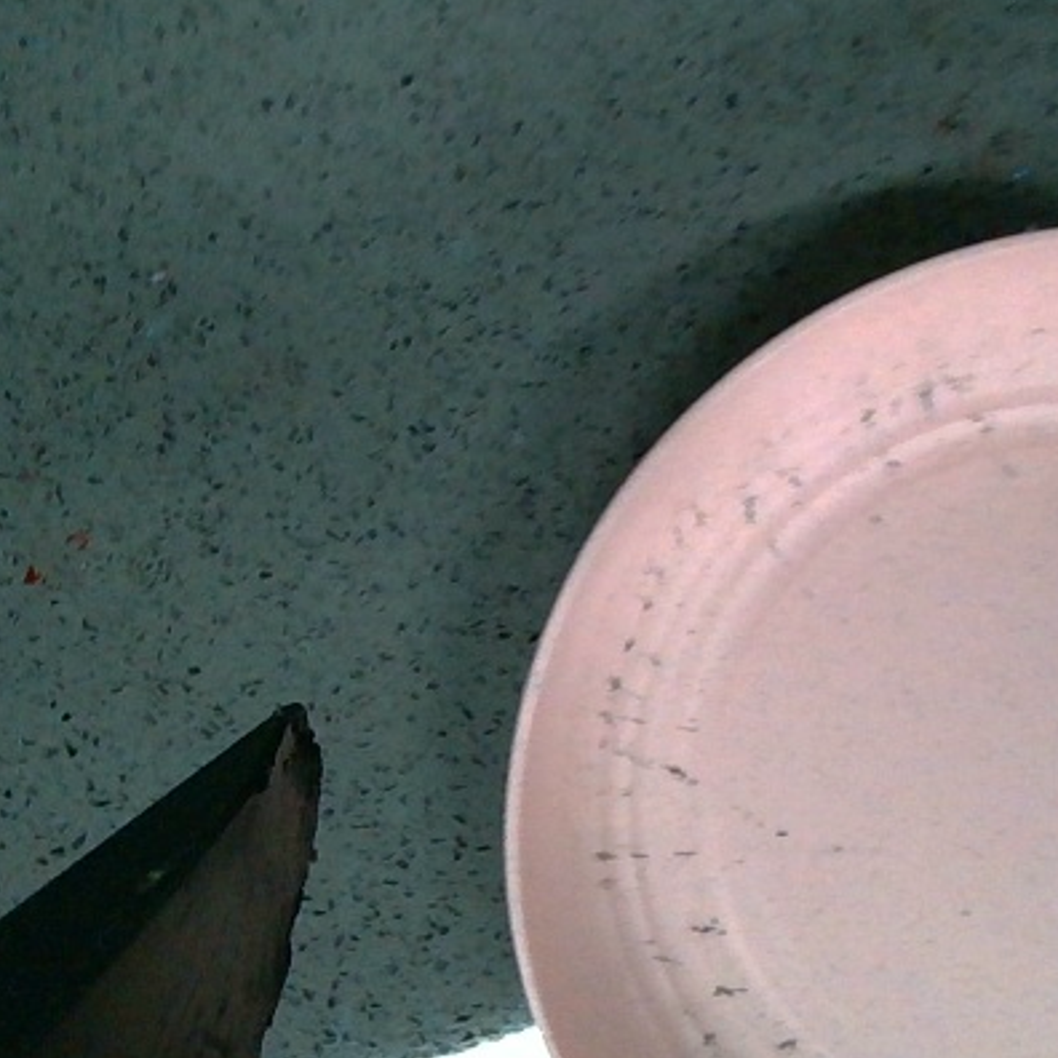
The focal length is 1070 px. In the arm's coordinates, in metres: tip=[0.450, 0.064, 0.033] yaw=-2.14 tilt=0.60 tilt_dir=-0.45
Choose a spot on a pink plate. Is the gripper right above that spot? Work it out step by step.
Pink plate: at (1037, 722)
Where the gripper would land: (739, 668)
Gap right in the picture ≈ 0.061 m
Gap up in the picture ≈ -0.010 m
Picture right, in the arm's axes = (cos(yaw), sin(yaw)) = (cos(-2.14), sin(-2.14)) = (-0.539, -0.842)
Picture up, in the arm's axes = (-sin(yaw), cos(yaw)) = (0.842, -0.539)
Move = gap right × picture right + gap up × picture up = 0.061 × (-0.539, -0.842) + (-0.010) × (0.842, -0.539) = (-0.041, -0.046) m
New position = tip + move = (0.450, 0.064) + (-0.041, -0.046) = (0.409, 0.018) m
Distance to move = √((-0.041)² + (-0.046)²) = 0.062 m
Lined up (within 0.02 m)? 0.062 ≥ 0.02, so no
